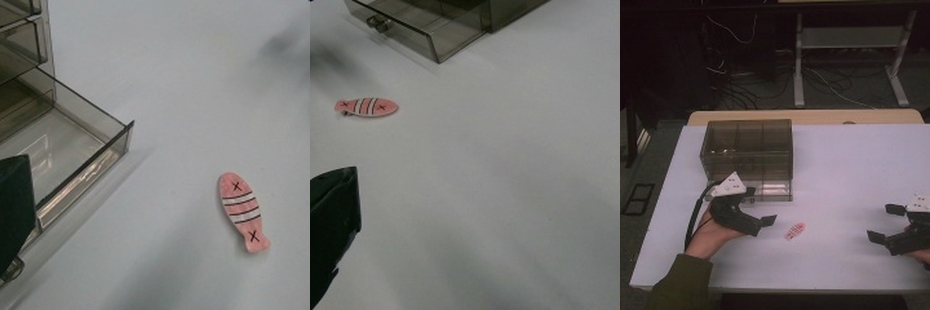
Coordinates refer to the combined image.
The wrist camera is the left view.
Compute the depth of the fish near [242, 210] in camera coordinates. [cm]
18.4 cm
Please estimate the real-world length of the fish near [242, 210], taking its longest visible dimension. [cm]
5.4 cm
